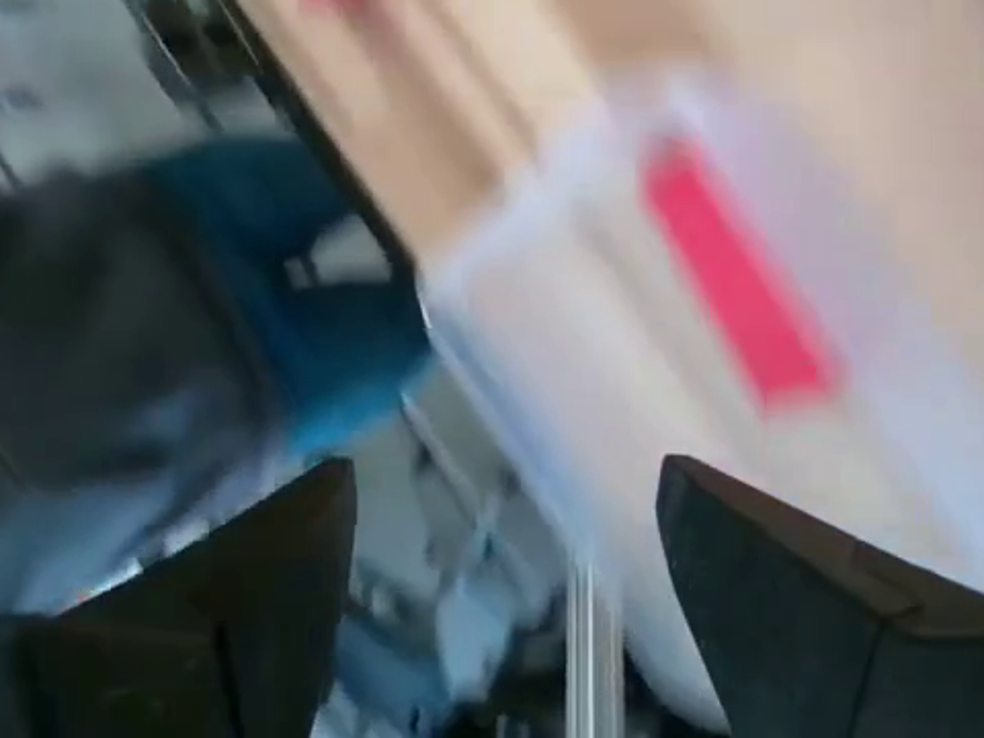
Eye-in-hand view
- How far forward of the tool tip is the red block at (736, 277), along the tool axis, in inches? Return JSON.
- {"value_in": 5.2}
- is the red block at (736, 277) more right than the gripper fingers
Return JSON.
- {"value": true}
